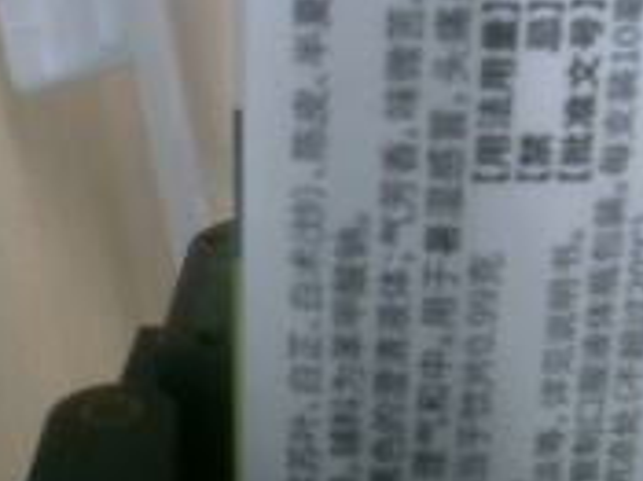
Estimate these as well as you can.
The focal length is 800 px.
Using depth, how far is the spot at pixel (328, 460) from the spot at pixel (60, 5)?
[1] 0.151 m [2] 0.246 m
[1] 0.151 m
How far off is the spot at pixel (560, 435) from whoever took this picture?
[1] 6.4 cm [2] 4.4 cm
[1] 6.4 cm
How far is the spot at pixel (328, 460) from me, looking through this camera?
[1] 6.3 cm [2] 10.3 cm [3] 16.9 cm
[1] 6.3 cm
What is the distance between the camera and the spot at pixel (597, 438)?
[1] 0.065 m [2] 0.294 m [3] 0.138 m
[1] 0.065 m
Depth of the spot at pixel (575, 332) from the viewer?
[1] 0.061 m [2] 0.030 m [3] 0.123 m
[1] 0.061 m
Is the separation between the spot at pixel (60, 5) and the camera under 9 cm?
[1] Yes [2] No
[2] No
